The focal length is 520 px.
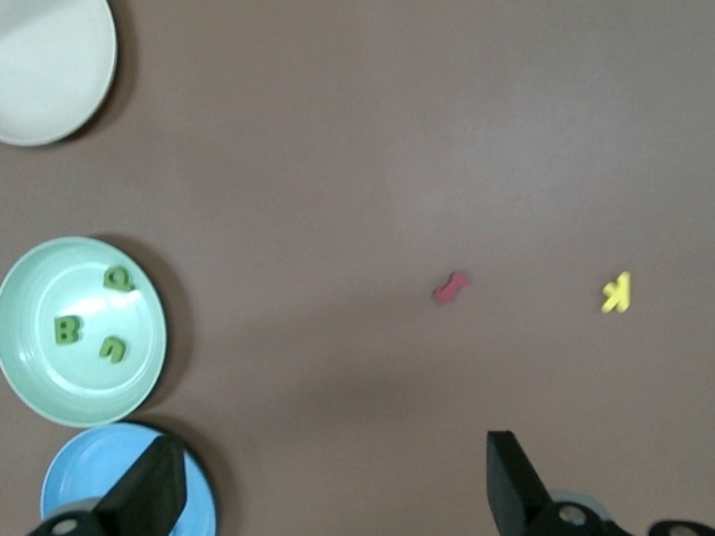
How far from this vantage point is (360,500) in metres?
0.53

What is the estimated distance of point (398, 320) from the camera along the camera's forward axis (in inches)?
19.97

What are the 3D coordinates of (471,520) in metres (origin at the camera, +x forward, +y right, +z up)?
(0.511, 0.113, -0.251)

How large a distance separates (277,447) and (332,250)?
0.21 meters

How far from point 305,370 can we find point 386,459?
0.396 ft

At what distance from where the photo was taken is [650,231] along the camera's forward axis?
45.8 centimetres

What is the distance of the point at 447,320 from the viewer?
49.8cm

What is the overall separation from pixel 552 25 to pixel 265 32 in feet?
0.90

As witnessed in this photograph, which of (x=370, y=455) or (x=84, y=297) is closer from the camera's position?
(x=370, y=455)

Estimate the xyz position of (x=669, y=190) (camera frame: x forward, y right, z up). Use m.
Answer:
(0.453, 0.283, 0.070)

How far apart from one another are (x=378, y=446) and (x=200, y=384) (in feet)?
0.65

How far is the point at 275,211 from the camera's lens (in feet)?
1.71

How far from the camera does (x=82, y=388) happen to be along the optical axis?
570 millimetres

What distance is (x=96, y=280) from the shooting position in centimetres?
55.6

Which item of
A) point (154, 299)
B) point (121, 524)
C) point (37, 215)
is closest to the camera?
point (121, 524)

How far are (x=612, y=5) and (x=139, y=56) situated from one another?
465 mm

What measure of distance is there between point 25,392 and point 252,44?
0.44m

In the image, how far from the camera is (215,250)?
1.756 feet

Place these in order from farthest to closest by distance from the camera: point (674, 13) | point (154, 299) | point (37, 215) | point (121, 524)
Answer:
point (37, 215) → point (154, 299) → point (674, 13) → point (121, 524)

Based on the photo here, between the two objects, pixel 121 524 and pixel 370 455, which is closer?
pixel 121 524

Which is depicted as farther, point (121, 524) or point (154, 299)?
point (154, 299)

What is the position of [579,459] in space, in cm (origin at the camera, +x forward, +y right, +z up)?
(48.7, 21.2, -18.3)

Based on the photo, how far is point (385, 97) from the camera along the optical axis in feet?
1.61
